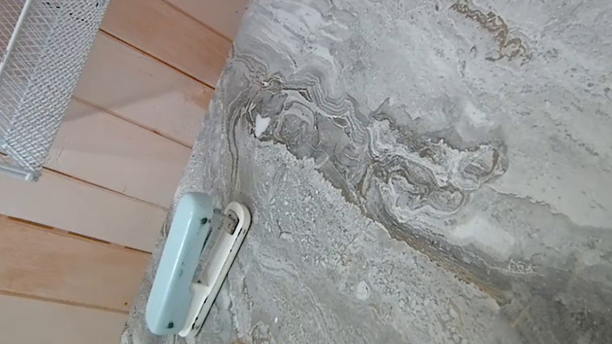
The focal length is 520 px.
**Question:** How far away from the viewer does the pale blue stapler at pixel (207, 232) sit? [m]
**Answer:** It's about 0.389 m away.

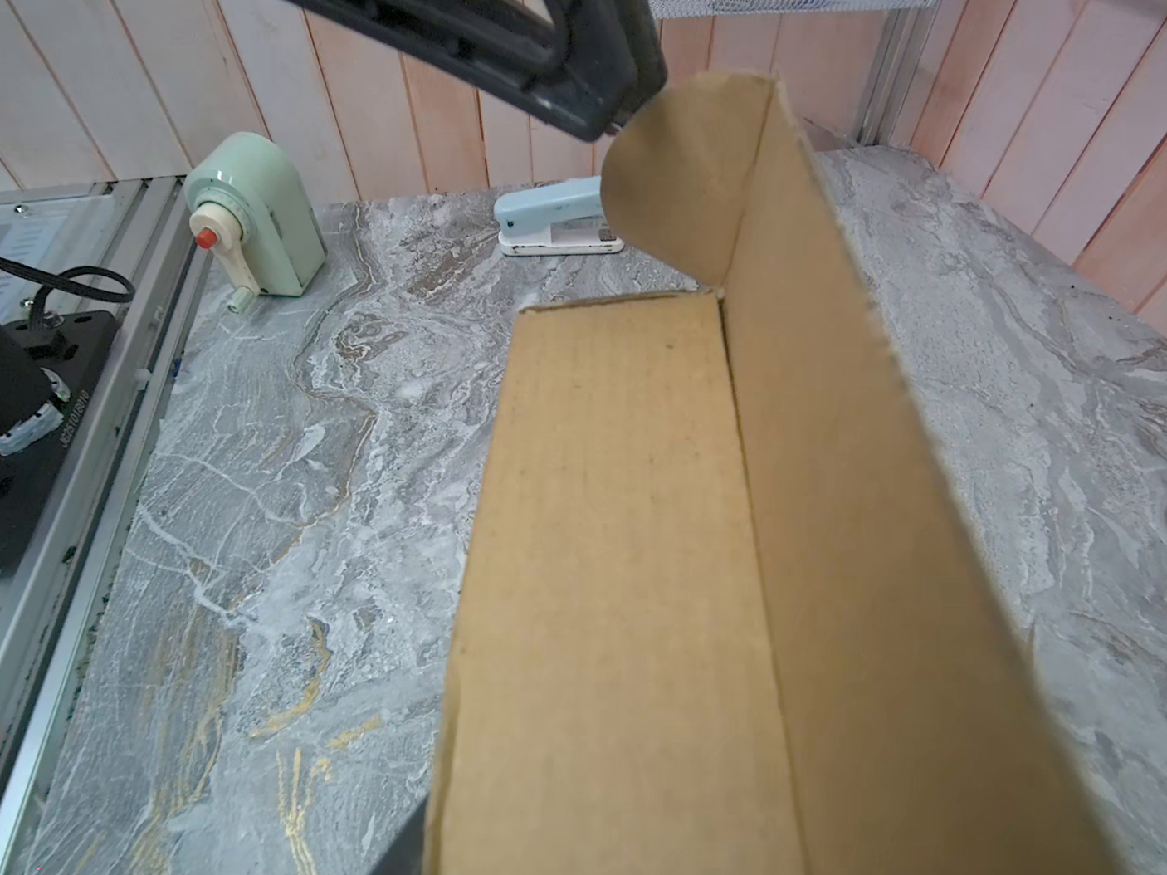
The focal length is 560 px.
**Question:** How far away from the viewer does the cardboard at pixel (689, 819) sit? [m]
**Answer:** It's about 0.066 m away.

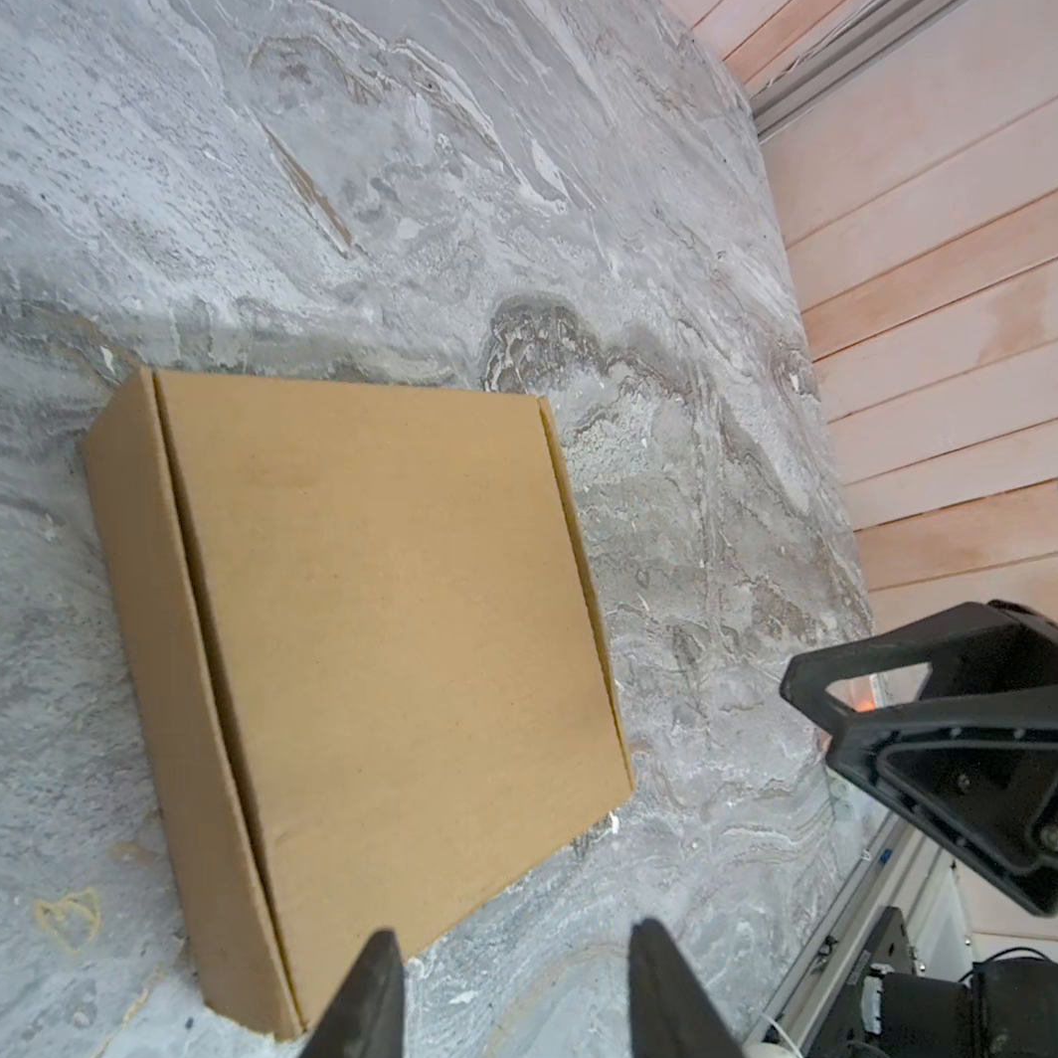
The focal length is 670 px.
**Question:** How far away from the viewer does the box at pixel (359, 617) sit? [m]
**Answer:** It's about 0.177 m away.

